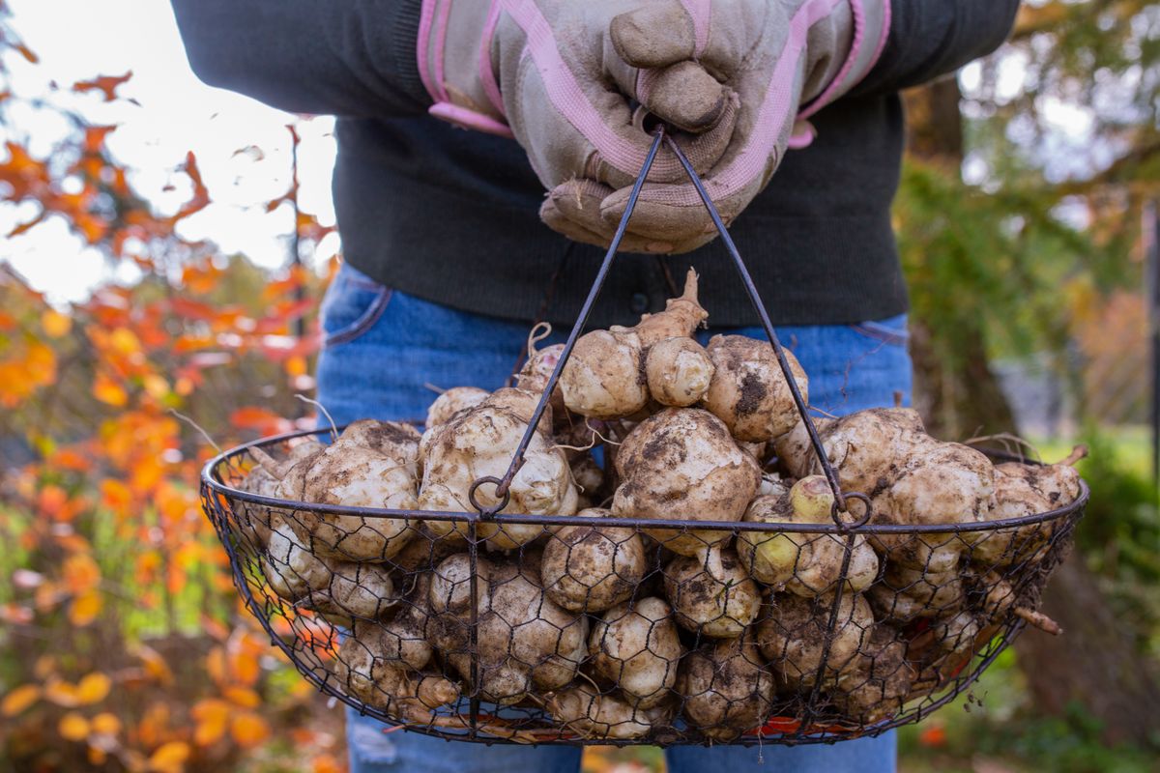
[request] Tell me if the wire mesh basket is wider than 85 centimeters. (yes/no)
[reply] no
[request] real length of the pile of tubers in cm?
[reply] approximately 39.2 centimeters
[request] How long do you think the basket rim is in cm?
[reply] approximately 38.8 centimeters
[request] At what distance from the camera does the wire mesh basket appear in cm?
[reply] approximately 70.9 centimeters
